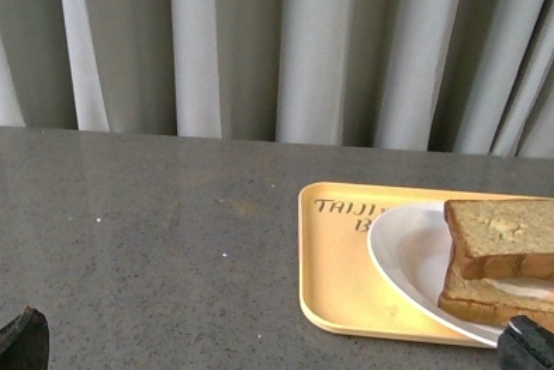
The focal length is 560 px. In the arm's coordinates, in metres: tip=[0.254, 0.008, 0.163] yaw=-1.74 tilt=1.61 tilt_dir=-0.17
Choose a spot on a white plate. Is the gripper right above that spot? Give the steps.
White plate: pixel (409, 259)
Going straight down, the gripper lands: below the image
Offset right in the image ≈ 0.162 m
Offset up in the image ≈ 0.329 m
Image right, in the arm's axes = (cos(yaw), sin(yaw)) = (cos(-1.74), sin(-1.74)) = (-0.168, -0.986)
Image up, in the arm's axes = (-sin(yaw), cos(yaw)) = (0.986, -0.168)
Move = offset right · image right + offset up · image up = 0.162 · (-0.168, -0.986) + 0.329 · (0.986, -0.168) = (0.297, -0.215) m
Goal = tip + move = (0.254, 0.008) + (0.297, -0.215) = (0.551, -0.207) m
Length of the move = √(0.297² + (-0.215)²) = 0.367 m
Lined up (within 0.02 m)? 0.367 ≥ 0.02, so no
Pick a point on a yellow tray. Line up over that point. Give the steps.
Yellow tray: pixel (339, 275)
Going straight down, the gripper lands: below the image
Offset right in the image ≈ 0.105 m
Offset up in the image ≈ 0.332 m
Image right, in the arm's axes = (cos(yaw), sin(yaw)) = (cos(-1.74), sin(-1.74)) = (-0.168, -0.986)
Image up, in the arm's axes = (-sin(yaw), cos(yaw)) = (0.986, -0.168)
Move = offset right · image right + offset up · image up = 0.105 · (-0.168, -0.986) + 0.332 · (0.986, -0.168) = (0.310, -0.159) m
Goal = tip + move = (0.254, 0.008) + (0.310, -0.159) = (0.564, -0.151) m
Length of the move = √(0.310² + (-0.159)²) = 0.348 m
Lined up to begin with (within 0.02 m)? 0.348 ≥ 0.02, so no
